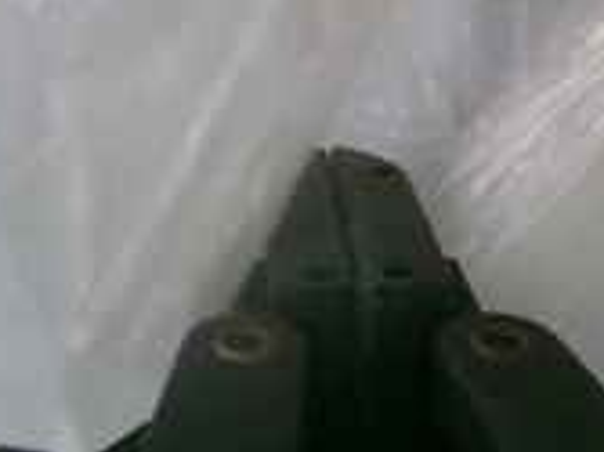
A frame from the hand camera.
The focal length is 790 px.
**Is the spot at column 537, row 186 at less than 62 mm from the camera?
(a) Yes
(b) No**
b

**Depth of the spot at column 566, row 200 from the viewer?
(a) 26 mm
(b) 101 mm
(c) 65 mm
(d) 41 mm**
b

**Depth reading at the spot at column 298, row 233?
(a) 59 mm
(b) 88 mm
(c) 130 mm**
b

